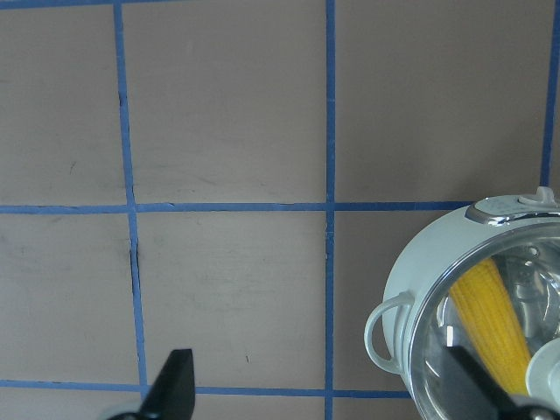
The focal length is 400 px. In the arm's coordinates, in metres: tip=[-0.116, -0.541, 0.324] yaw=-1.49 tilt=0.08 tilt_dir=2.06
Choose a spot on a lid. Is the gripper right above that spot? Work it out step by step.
Lid: at (493, 306)
Where the gripper would land: (313, 222)
Error right in the picture ≈ 0.168 m
Error up in the picture ≈ -0.065 m
Picture right, in the arm's axes = (cos(yaw), sin(yaw)) = (cos(-1.49), sin(-1.49)) = (0.081, -0.997)
Picture up, in the arm's axes = (-sin(yaw), cos(yaw)) = (0.997, 0.081)
Move = error right × picture right + error up × picture up = 0.168 × (0.081, -0.997) + (-0.065) × (0.997, 0.081) = (-0.051, -0.173) m
Target = tip + move = (-0.116, -0.541) + (-0.051, -0.173) = (-0.167, -0.714) m
Length of the move = √((-0.051)² + (-0.173)²) = 0.180 m
Lined up (within 0.02 m)? 0.180 ≥ 0.02, so no
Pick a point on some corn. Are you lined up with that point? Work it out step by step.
Corn: at (479, 293)
Where the gripper would land: (313, 222)
Error right in the picture ≈ 0.154 m
Error up in the picture ≈ -0.052 m
Picture right, in the arm's axes = (cos(yaw), sin(yaw)) = (cos(-1.49), sin(-1.49)) = (0.081, -0.997)
Picture up, in the arm's axes = (-sin(yaw), cos(yaw)) = (0.997, 0.081)
Move = error right × picture right + error up × picture up = 0.154 × (0.081, -0.997) + (-0.052) × (0.997, 0.081) = (-0.039, -0.158) m
Target = tip + move = (-0.116, -0.541) + (-0.039, -0.158) = (-0.155, -0.699) m
Length of the move = √((-0.039)² + (-0.158)²) = 0.163 m
Lined up (within 0.02 m)? 0.163 ≥ 0.02, so no
